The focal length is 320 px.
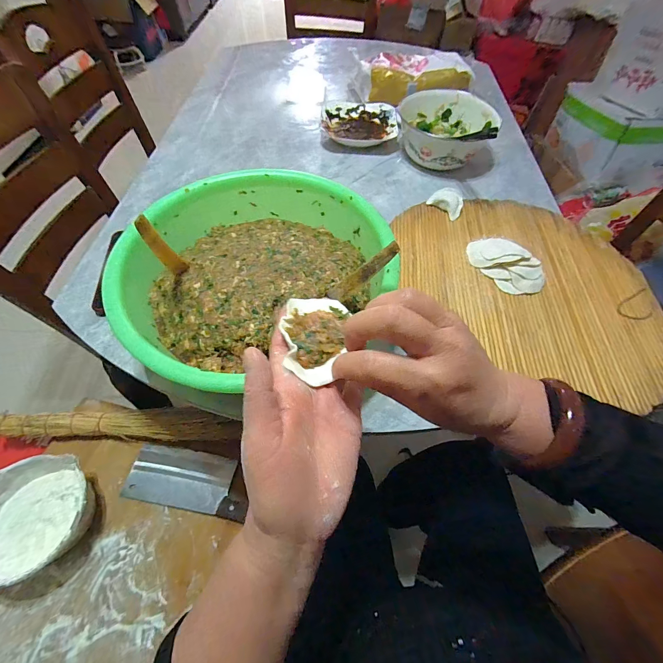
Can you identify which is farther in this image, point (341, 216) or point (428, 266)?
point (428, 266)

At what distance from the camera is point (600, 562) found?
24.18 inches

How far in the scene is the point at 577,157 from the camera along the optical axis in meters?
1.195

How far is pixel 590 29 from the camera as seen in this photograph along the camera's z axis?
134.7 cm

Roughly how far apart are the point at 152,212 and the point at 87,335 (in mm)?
201

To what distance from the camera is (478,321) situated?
461 millimetres

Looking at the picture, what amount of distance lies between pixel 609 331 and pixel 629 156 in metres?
1.151

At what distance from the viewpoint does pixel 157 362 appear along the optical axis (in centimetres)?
30.8

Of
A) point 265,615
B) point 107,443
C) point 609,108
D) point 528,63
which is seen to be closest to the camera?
point 265,615

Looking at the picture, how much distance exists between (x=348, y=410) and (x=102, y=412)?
1.923 feet

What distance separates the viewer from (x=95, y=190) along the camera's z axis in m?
0.834

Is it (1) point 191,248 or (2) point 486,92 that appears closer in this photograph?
(1) point 191,248

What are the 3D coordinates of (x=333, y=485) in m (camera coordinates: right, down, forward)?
(0.001, 0.100, 0.207)

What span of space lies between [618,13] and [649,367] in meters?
1.636

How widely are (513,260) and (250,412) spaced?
477mm

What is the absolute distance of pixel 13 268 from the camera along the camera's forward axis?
0.658 metres

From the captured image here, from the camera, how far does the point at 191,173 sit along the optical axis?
65.8cm

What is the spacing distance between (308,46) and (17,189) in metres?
0.937

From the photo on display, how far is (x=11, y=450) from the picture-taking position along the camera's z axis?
2.048 ft

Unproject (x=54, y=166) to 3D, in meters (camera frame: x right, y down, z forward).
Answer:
(-0.641, -0.382, 0.739)

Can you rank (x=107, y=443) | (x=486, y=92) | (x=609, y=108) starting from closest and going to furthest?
(x=107, y=443) < (x=486, y=92) < (x=609, y=108)

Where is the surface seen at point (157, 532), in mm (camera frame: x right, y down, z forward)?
(-292, 336, 534)

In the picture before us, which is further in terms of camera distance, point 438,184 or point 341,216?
point 438,184
